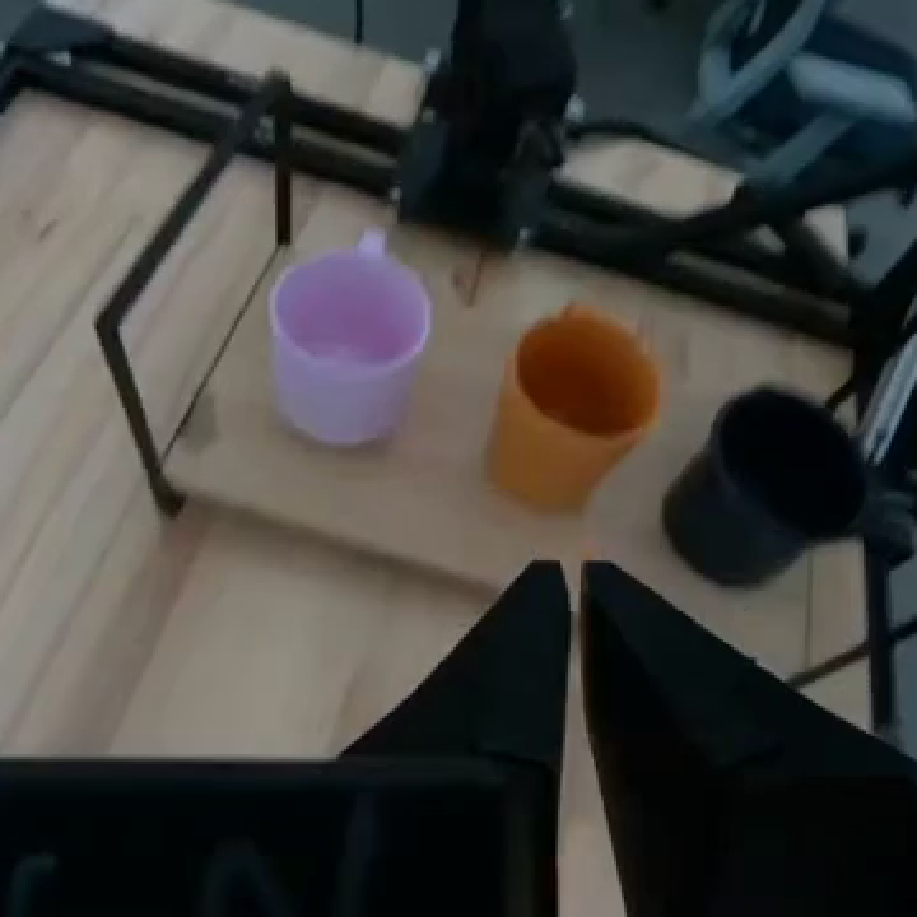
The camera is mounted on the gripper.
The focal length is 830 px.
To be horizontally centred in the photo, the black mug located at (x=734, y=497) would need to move left.
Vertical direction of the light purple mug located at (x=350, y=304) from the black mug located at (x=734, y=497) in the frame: up
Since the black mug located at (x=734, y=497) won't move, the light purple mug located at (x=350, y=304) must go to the right in the image to meet it.
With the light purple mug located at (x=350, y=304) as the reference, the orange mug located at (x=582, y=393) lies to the right in the picture.
